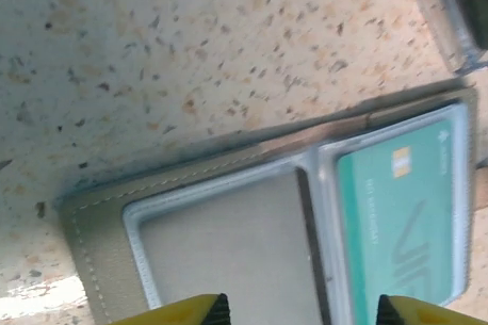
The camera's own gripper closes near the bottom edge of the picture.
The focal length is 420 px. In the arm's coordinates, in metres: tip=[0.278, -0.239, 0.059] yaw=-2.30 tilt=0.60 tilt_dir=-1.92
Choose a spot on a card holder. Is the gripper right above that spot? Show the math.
Card holder: pixel (222, 260)
Going straight down, the gripper lands at: (221, 235)
Gap right in the image ~ 0.000 m
Gap up in the image ~ -0.009 m
Image right, in the arm's axes = (cos(yaw), sin(yaw)) = (cos(-2.30), sin(-2.30)) = (-0.666, -0.746)
Image up, in the arm's axes = (-sin(yaw), cos(yaw)) = (0.746, -0.666)
Move = gap right * image right + gap up * image up = 0.000 * (-0.666, -0.746) + (-0.009) * (0.746, -0.666) = (-0.007, 0.006) m
Target = tip + move = (0.278, -0.239) + (-0.007, 0.006) = (0.271, -0.233) m
Distance to move = sqrt((-0.007)**2 + 0.006**2) = 0.009 m
Lined up (within 0.02 m)? 0.009 < 0.02, so yes
